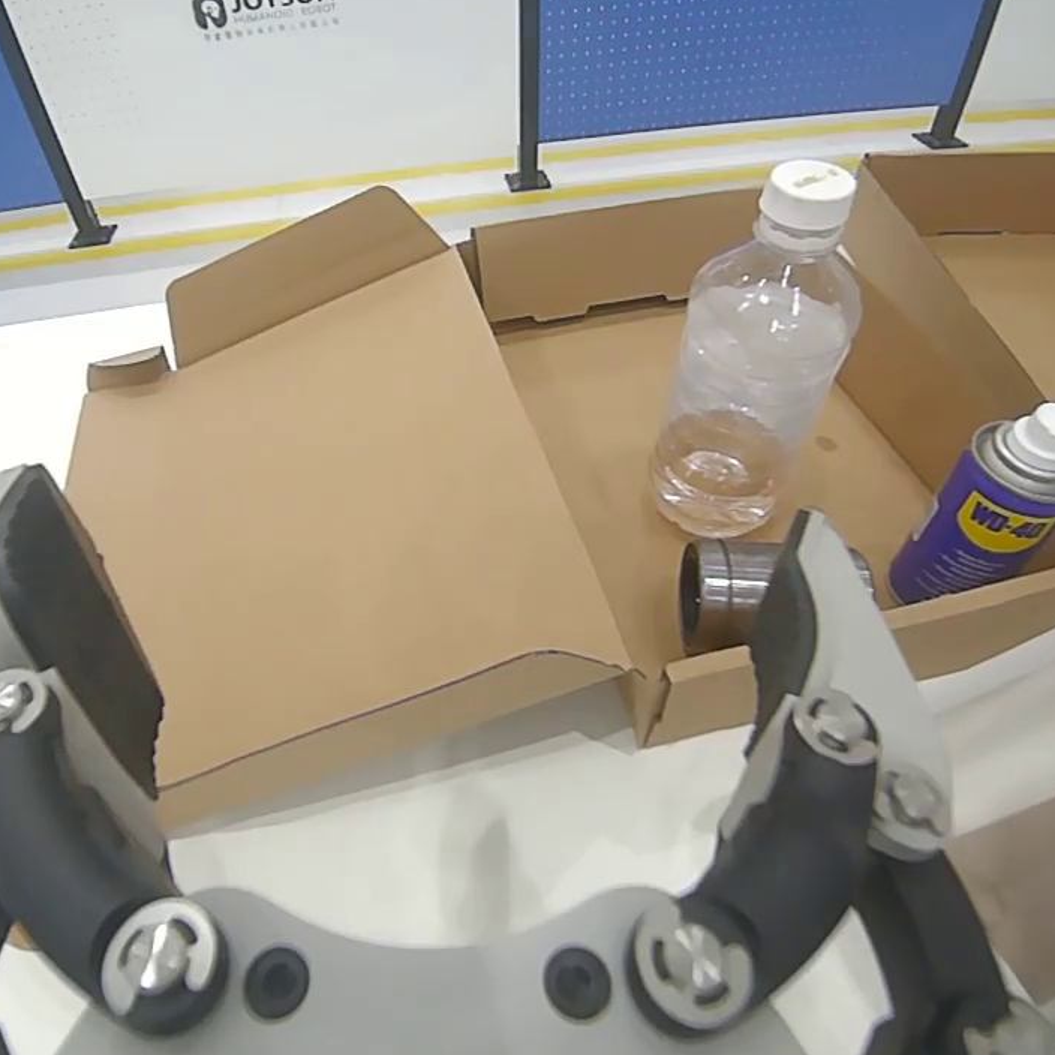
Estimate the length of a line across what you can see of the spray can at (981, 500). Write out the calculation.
Actual size: about 4.3 cm
Edges: (950, 472), (1035, 548)
Size in pixels = sqrt((1035 - 950)^2 + (548 - 472)^2) = 114 px
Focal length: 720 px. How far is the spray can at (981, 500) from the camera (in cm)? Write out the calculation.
Distance from the camera = focal length * actual size / size in pixels = 720 * 4.3 / 114 = 27.2 cm
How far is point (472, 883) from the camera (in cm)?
27.4
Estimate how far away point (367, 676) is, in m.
0.285
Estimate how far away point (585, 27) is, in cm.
204.1
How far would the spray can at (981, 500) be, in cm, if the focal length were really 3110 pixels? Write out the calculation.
Distance from the camera = focal length * actual size / size in pixels = 3110 * 4.3 / 114 = 117.3 cm
